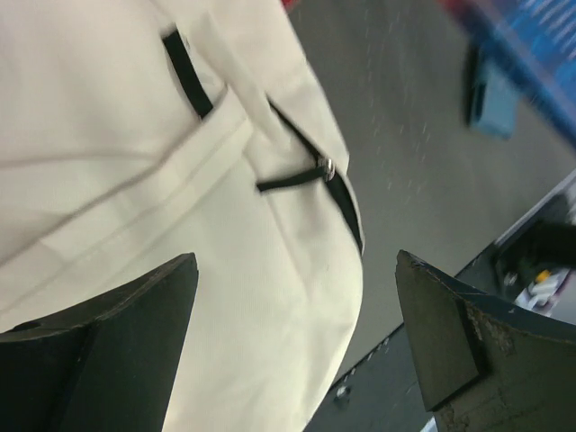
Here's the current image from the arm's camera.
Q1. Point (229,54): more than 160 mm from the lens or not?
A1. yes

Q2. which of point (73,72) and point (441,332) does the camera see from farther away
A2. Point (73,72).

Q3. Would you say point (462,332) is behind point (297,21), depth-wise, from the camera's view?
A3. no

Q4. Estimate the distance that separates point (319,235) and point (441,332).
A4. About 167 mm apart.

